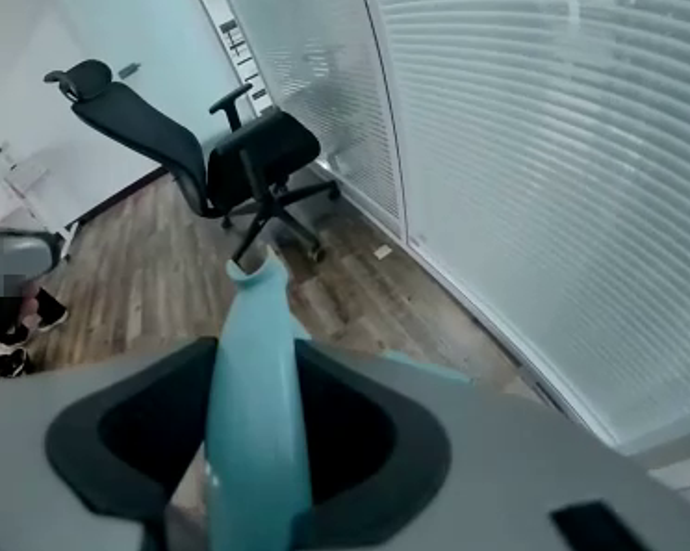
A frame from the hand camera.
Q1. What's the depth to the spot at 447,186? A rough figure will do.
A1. 73 cm

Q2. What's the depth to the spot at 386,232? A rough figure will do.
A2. 121 cm

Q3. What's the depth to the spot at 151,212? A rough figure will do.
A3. 181 cm

